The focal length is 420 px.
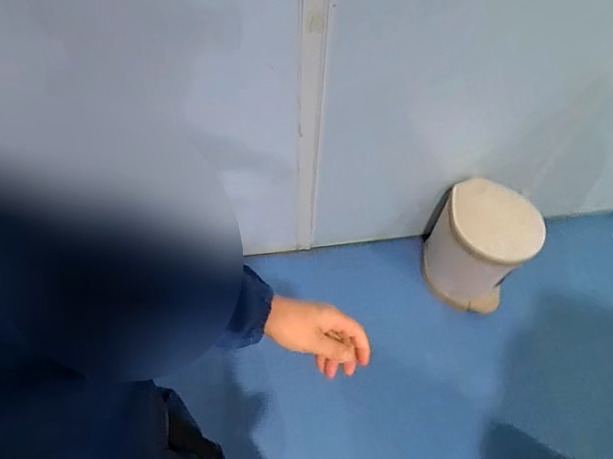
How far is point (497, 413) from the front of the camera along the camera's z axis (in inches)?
50.75

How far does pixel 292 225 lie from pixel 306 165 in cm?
28.3

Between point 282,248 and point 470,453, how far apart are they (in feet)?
2.879

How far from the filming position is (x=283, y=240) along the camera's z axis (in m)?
1.487

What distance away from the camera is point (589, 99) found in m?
1.180

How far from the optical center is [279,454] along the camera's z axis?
1203mm

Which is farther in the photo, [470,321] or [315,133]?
[470,321]

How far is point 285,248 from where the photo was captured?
60.15 inches

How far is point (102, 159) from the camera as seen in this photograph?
1.167 meters

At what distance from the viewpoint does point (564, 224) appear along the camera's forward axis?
161.3 cm

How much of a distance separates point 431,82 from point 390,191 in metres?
0.393

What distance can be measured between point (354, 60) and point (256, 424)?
1.036 metres

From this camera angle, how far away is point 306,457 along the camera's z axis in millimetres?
1216

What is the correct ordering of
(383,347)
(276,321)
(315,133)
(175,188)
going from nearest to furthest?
1. (276,321)
2. (315,133)
3. (175,188)
4. (383,347)

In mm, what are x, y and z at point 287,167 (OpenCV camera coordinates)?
(-54, -180, 1221)

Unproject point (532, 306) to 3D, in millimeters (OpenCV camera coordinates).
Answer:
(784, 266, 1469)

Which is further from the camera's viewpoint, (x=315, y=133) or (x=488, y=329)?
(x=488, y=329)

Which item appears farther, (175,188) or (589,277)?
(589,277)

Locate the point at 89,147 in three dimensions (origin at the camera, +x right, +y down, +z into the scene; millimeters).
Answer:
(-581, -220, 1127)

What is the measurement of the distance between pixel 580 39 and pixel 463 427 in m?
1.111

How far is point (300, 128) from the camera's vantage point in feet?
3.596

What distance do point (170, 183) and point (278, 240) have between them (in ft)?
1.383

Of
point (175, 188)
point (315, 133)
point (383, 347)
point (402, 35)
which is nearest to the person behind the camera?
point (402, 35)
